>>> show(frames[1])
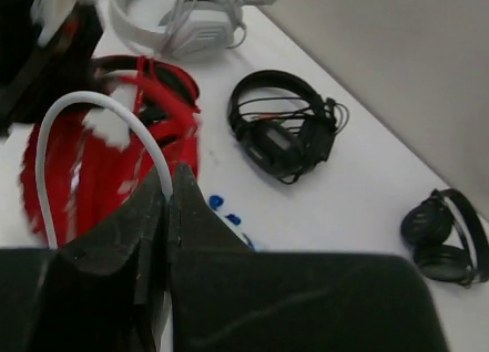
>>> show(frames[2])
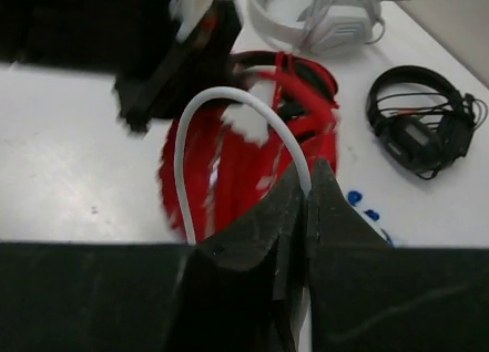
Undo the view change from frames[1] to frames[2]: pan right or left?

Right.

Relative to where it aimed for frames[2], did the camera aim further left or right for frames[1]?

Right.

